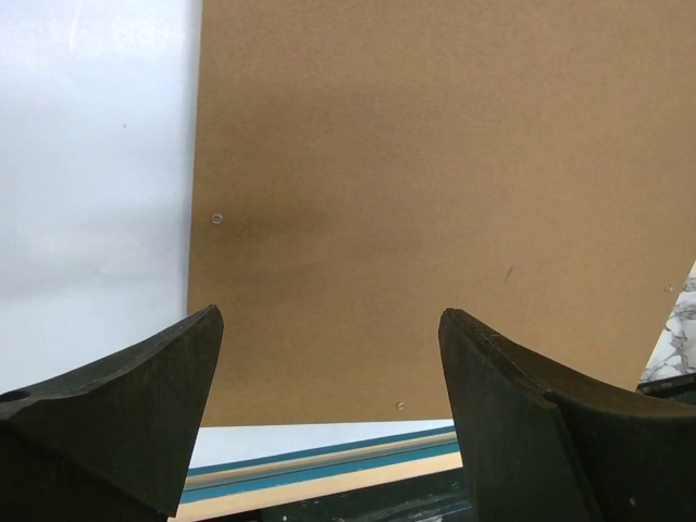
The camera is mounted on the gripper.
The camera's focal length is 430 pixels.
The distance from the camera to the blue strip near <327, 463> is 26 cm.
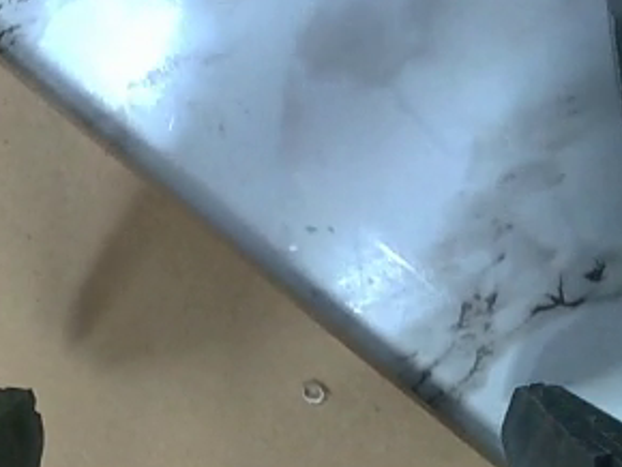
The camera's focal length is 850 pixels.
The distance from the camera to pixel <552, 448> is 13 cm.
